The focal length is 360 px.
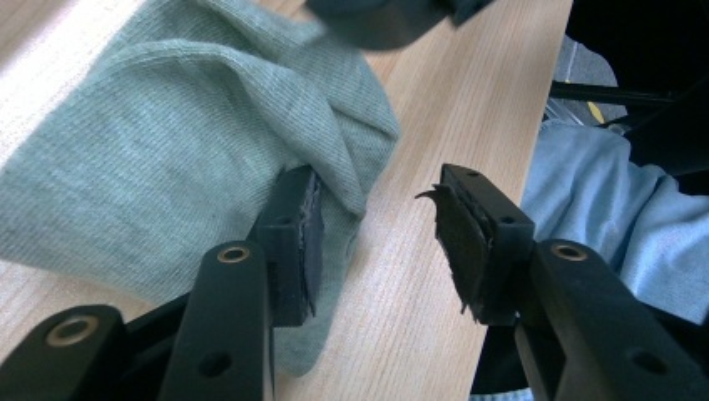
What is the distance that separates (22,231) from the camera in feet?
0.235

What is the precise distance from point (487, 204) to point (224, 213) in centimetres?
6.3

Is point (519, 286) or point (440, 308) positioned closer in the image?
point (519, 286)

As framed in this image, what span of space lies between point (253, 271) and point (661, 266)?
251 millimetres

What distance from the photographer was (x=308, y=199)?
84 mm

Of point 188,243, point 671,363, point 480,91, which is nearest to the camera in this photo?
point 671,363

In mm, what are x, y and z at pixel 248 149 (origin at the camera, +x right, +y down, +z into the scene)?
(-28, -13, 96)

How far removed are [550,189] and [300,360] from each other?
0.215 meters

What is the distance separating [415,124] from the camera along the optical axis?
146 millimetres

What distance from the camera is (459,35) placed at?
0.167 metres

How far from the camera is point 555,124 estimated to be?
0.280m

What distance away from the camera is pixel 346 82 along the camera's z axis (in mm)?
102

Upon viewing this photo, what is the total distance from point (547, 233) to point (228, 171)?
21.4cm

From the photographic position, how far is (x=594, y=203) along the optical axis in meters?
0.244

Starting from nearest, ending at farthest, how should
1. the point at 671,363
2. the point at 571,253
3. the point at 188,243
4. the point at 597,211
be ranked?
1. the point at 671,363
2. the point at 571,253
3. the point at 188,243
4. the point at 597,211

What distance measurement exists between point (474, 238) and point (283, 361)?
0.196ft

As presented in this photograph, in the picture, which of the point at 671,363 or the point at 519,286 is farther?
the point at 519,286

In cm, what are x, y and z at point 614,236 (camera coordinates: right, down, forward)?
(16.9, 2.4, 23.1)

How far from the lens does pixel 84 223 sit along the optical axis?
3.04 inches

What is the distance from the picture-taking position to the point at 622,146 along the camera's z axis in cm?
29.4

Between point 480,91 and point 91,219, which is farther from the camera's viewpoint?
point 480,91

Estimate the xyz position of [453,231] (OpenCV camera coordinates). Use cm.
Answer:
(2.4, 0.8, 8.7)
